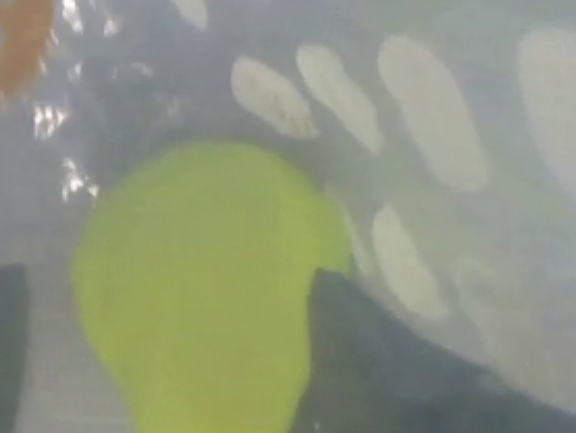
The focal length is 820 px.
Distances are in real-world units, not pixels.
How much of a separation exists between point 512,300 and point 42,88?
6.26 inches

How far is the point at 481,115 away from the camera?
25.3 centimetres

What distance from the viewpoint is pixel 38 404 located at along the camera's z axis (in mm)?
261

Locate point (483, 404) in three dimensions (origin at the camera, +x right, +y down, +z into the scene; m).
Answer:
(0.020, 0.020, 0.089)

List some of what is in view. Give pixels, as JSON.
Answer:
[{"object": "pear", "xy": [211, 300]}]

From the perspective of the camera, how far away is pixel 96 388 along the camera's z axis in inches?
10.28

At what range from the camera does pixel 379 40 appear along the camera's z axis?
24.8 cm

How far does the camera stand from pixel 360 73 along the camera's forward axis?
0.249 m

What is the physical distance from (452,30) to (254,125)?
0.065 m

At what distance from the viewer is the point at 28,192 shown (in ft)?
0.822

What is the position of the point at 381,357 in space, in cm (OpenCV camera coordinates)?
(1.1, 1.7, 10.3)

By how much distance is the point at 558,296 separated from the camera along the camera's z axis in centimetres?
26.1

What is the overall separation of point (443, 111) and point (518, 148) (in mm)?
25

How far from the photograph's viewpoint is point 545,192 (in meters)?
0.256
